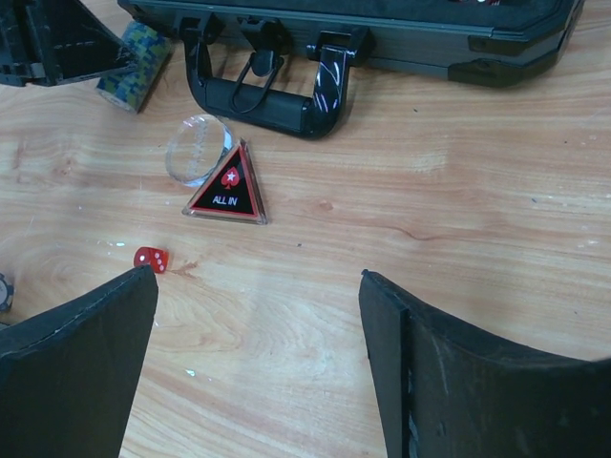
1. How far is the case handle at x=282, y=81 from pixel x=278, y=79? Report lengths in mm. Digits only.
4
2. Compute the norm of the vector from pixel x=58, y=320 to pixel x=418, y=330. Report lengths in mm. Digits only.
81
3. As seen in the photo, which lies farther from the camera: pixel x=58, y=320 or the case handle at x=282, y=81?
case handle at x=282, y=81
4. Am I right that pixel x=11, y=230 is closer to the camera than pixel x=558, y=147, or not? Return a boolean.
False
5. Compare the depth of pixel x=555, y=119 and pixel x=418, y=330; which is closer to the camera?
pixel x=418, y=330
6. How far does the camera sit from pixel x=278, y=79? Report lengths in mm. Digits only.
301
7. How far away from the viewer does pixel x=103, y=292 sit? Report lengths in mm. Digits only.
110
